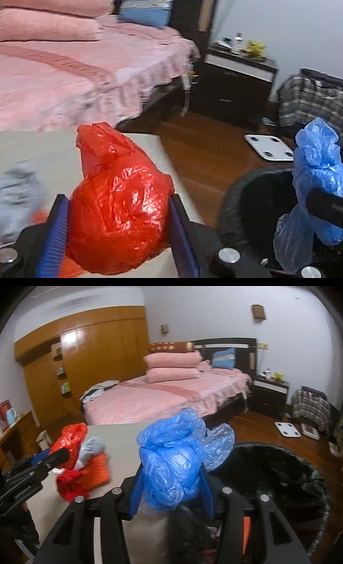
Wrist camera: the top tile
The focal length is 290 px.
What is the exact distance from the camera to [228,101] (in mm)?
1907

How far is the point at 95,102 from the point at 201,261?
905 millimetres

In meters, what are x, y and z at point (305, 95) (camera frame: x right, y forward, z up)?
(0.938, 1.804, 0.292)

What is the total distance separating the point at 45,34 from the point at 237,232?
1.313m

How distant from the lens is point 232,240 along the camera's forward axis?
0.953ft

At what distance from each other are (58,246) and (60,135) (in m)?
0.390

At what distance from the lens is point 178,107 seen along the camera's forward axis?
185.1 centimetres

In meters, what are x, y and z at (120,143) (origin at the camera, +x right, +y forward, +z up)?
(-0.024, 0.135, -0.002)

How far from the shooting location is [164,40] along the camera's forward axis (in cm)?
177.3

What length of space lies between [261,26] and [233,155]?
107.8cm

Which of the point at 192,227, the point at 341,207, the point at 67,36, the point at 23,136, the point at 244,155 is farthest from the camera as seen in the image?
the point at 244,155

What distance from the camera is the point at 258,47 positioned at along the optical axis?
1931 millimetres

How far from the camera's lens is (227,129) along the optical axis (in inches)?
74.68

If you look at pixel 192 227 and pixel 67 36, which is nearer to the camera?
pixel 192 227

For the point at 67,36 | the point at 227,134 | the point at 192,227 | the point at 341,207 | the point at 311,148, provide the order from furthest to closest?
the point at 227,134, the point at 67,36, the point at 311,148, the point at 341,207, the point at 192,227

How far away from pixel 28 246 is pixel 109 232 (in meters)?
0.033

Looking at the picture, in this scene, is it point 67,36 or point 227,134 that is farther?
point 227,134

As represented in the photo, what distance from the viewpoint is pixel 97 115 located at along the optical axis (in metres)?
0.953

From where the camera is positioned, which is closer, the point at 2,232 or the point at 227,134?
the point at 2,232

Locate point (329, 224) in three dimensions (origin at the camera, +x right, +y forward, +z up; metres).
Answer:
(0.113, 0.170, -0.058)

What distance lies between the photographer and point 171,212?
0.364ft

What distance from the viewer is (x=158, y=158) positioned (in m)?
0.458

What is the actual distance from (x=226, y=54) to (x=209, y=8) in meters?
0.482
